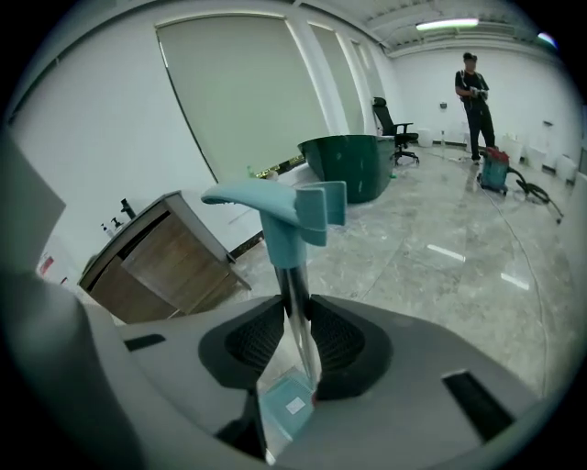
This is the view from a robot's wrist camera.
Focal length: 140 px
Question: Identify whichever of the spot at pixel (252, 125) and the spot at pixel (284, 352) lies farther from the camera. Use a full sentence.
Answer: Given the spot at pixel (252, 125) and the spot at pixel (284, 352), the farther one from the lens is the spot at pixel (252, 125).

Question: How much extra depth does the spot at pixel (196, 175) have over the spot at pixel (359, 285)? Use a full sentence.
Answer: Along the optical axis, the spot at pixel (196, 175) is offset behind the spot at pixel (359, 285) by 19.4 centimeters.

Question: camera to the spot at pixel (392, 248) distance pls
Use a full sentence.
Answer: The scene depth at the spot at pixel (392, 248) is 79.5 centimeters.

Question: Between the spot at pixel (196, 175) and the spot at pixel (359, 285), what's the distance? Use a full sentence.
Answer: As the crow flies, the spot at pixel (196, 175) to the spot at pixel (359, 285) is 133.3 centimeters.

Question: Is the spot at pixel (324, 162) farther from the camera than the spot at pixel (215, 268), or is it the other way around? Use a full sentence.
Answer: Of the pair the spot at pixel (324, 162) and the spot at pixel (215, 268), the one farther out is the spot at pixel (324, 162).

